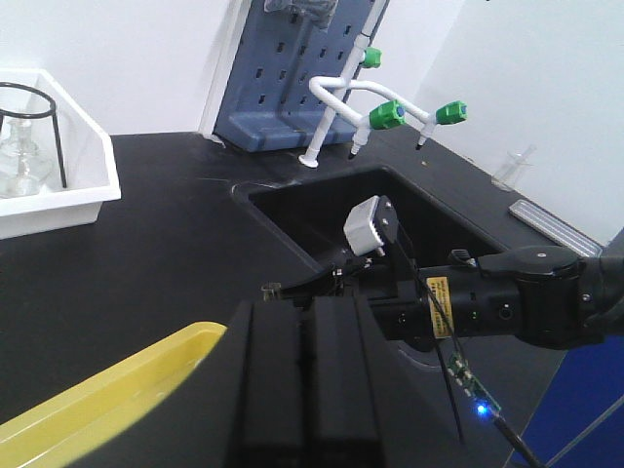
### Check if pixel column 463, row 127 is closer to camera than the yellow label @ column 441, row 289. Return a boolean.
False

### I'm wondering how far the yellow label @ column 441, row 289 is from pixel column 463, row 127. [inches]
48.5 inches.

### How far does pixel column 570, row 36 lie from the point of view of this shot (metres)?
1.272 metres.

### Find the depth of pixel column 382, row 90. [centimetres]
101.4 centimetres.

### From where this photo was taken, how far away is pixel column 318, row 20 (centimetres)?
89.0 centimetres.

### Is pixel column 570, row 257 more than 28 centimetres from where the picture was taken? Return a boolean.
True

